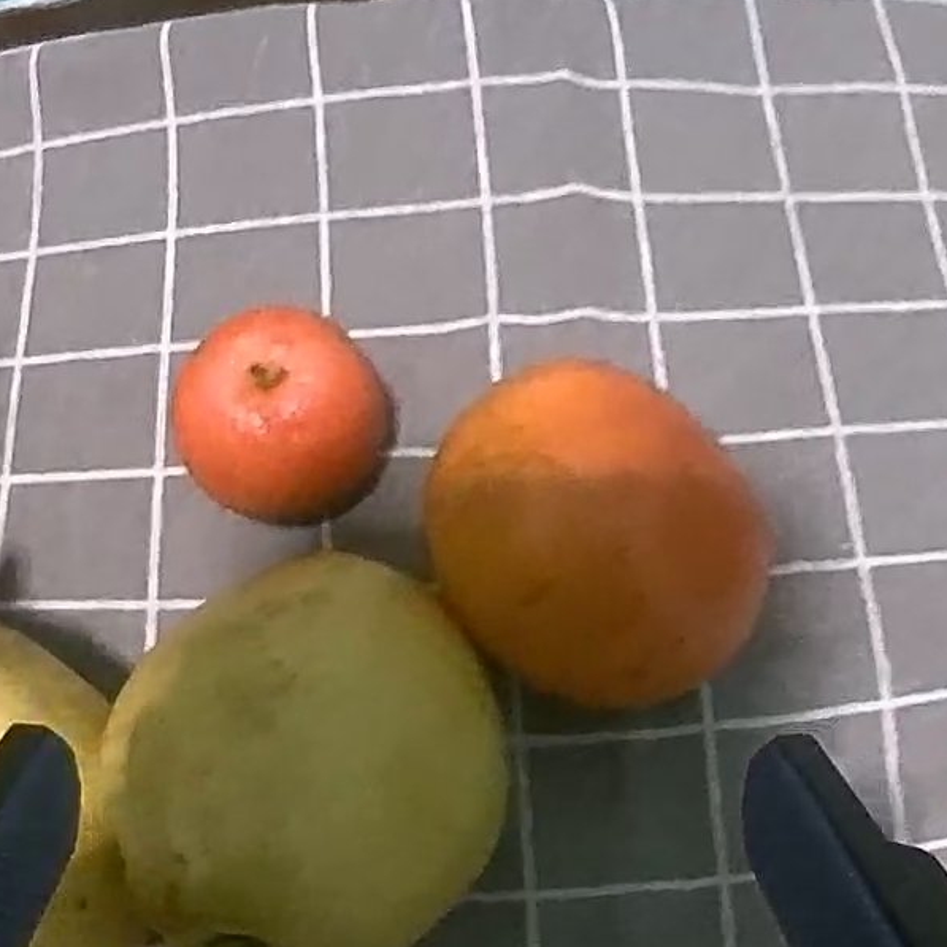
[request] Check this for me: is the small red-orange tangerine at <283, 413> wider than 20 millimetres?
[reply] yes
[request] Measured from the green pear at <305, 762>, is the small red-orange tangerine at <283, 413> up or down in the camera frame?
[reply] up
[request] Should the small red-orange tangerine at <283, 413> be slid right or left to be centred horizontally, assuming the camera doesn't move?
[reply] right
